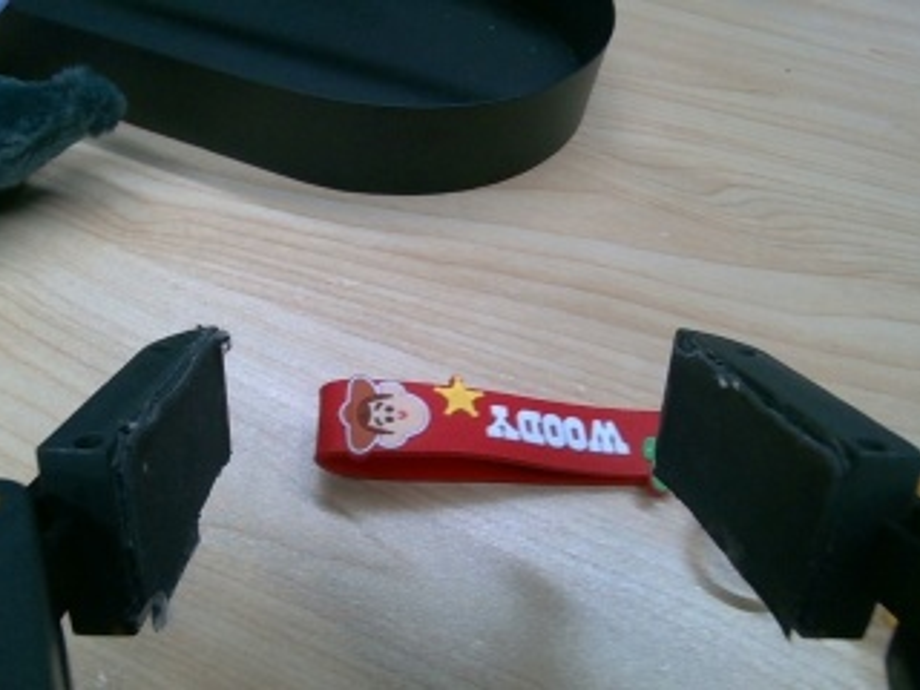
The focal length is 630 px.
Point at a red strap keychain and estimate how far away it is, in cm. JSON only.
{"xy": [403, 432], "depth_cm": 12.3}
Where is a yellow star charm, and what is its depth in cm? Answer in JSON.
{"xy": [458, 395], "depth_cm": 13.0}
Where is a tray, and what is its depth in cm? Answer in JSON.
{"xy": [432, 125], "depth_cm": 17.1}
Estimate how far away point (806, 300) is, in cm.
17.5
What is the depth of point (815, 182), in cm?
21.0
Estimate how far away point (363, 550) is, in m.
0.123
